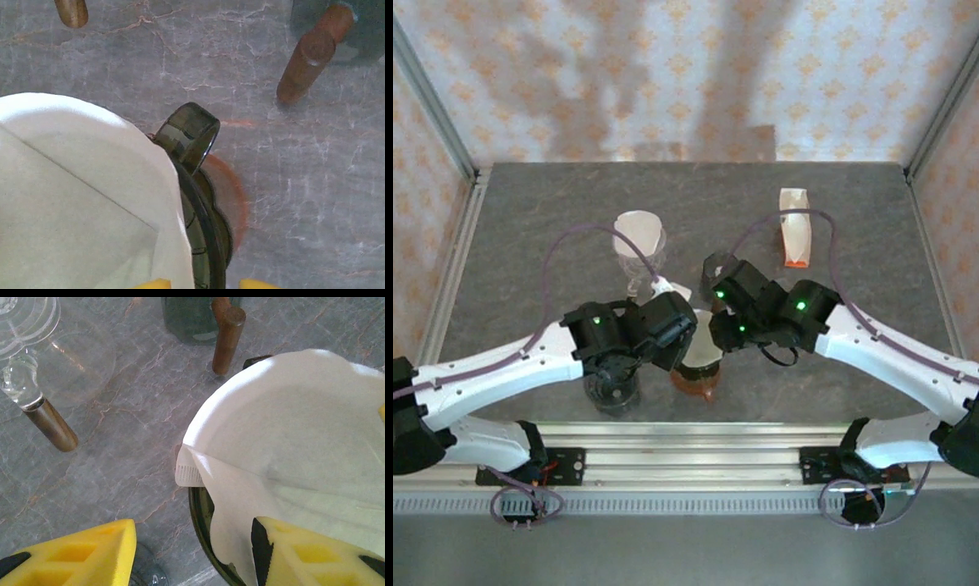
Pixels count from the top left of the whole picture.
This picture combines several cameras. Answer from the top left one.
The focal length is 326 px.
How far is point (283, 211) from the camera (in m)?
0.257
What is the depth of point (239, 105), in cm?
26.5
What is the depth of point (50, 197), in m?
0.116
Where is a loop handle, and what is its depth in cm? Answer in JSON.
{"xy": [188, 133], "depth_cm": 11.6}
